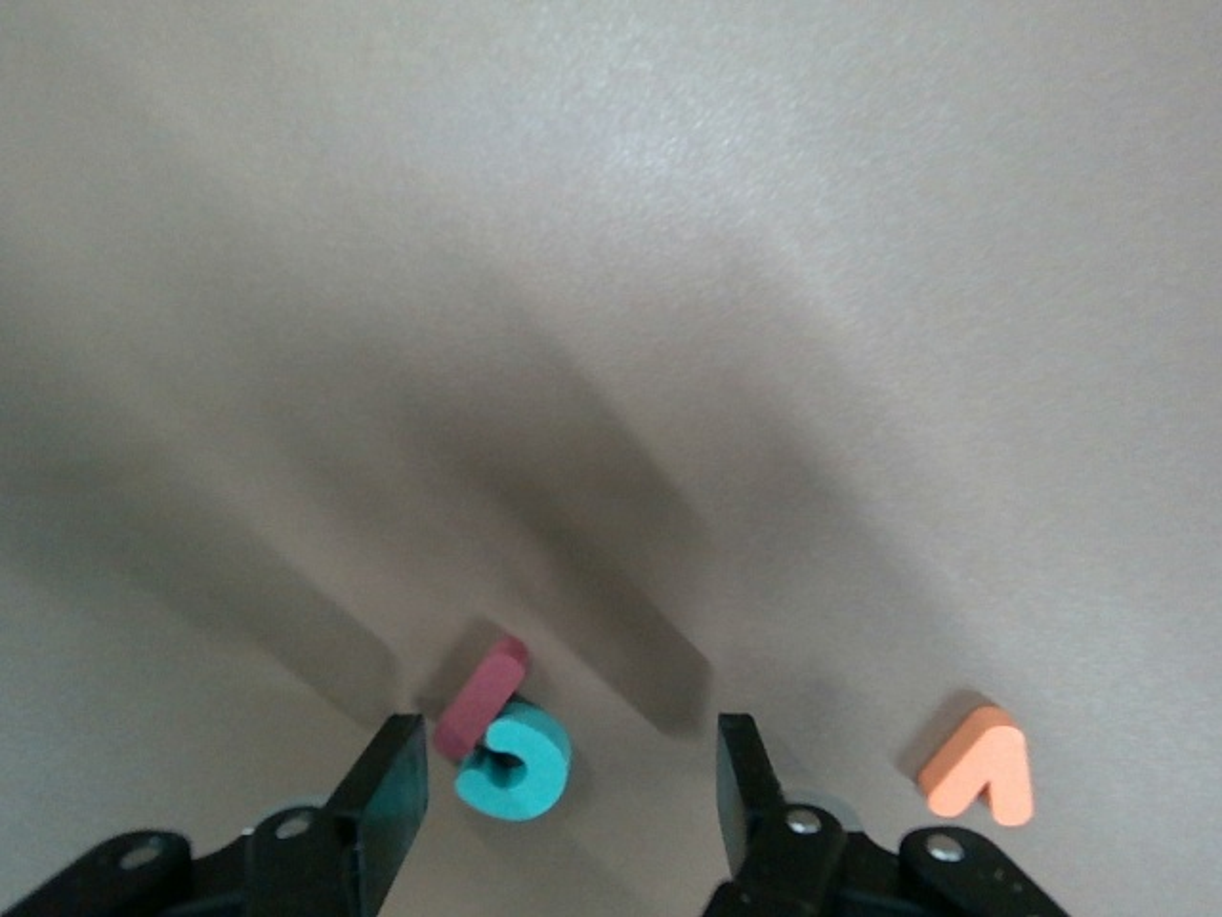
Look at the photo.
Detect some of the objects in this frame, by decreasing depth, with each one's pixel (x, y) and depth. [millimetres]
teal foam number: [520, 770]; 162 mm
orange foam number: [986, 755]; 158 mm
pink foam piece: [463, 725]; 158 mm

